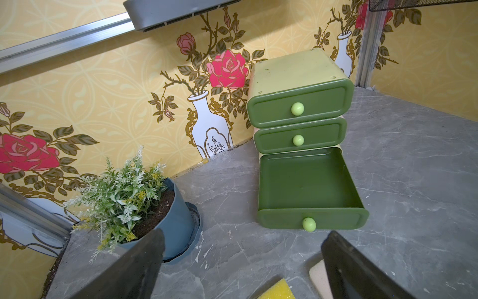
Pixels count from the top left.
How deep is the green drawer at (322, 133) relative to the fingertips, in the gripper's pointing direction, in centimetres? 25.5 centimetres
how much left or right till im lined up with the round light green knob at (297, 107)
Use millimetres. 110 millimetres right
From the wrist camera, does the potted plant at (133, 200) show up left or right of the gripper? Left
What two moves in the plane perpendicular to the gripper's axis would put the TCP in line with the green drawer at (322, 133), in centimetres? 17.0 centimetres right / 4.8 centimetres down
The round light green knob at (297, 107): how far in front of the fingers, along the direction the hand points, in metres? 0.253 metres
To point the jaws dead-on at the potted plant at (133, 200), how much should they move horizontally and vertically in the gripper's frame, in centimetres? 17.8 centimetres left / 11.5 centimetres down
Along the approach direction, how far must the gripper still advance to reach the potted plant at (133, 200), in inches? 5.7 inches
